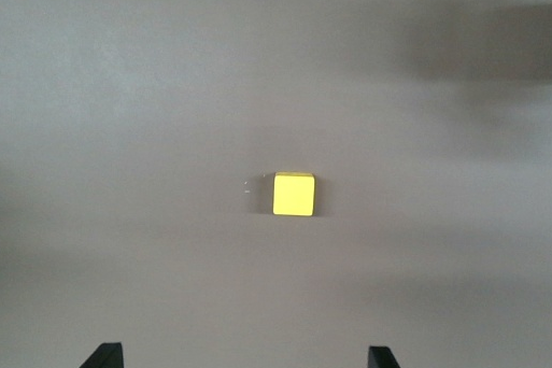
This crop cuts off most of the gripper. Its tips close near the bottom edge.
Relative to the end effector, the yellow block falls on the right.
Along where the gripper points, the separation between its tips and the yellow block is 362 mm.
